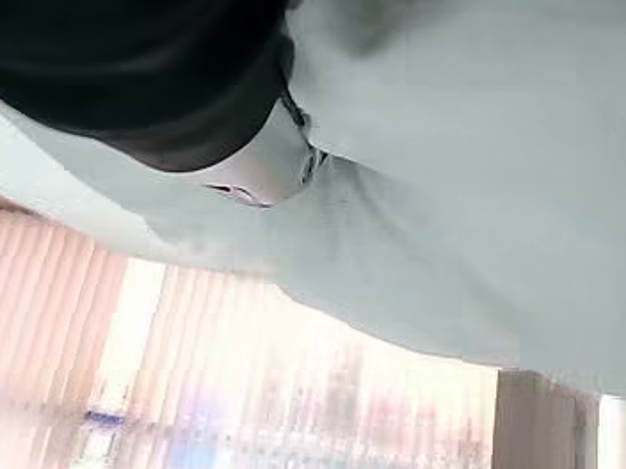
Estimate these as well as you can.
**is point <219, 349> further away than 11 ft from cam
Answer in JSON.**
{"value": false}

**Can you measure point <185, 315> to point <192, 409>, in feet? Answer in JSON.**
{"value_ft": 1.0}

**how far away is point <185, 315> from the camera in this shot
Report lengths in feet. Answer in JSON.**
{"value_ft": 6.3}

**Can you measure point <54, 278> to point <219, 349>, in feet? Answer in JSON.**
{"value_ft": 2.1}

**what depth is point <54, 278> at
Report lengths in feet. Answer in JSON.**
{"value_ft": 6.4}

